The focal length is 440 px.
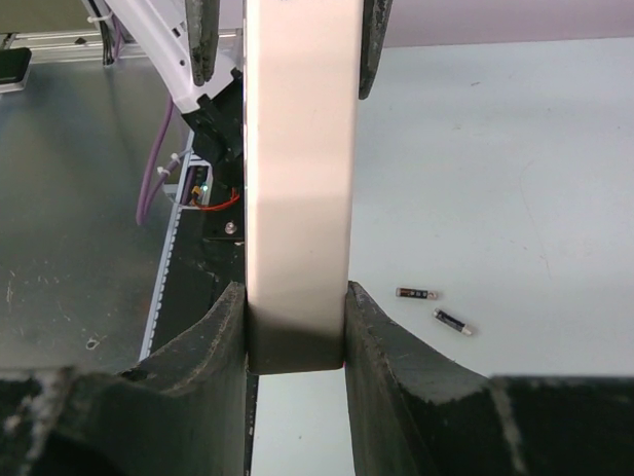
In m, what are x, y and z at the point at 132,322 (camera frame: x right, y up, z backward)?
(-0.207, -0.094, -0.485)

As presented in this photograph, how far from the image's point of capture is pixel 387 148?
1.939ft

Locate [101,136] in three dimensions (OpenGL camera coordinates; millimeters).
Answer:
(-318, 150, -636)

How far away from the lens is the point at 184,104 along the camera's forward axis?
438 mm

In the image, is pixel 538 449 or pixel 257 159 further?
pixel 257 159

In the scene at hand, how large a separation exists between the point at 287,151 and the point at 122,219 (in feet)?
1.67

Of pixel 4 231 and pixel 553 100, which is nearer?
pixel 4 231

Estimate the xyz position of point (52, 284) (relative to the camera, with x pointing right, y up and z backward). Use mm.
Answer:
(-318, -56, -516)

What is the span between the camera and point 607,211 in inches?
20.58

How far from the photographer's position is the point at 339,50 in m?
0.11

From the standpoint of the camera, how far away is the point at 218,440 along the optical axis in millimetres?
79

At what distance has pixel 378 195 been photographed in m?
0.55

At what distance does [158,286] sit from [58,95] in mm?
410

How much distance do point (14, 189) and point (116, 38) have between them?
0.30m

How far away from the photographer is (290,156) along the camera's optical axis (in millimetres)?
112

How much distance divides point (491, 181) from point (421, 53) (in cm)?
25.2

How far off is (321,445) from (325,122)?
37.8 cm

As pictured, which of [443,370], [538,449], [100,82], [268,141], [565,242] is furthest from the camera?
[100,82]

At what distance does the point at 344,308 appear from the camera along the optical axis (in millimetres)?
127

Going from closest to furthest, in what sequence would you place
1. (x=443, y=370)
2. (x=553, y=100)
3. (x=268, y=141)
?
(x=443, y=370), (x=268, y=141), (x=553, y=100)

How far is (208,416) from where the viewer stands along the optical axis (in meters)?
0.07

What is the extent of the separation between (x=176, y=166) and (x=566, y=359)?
20.26 inches
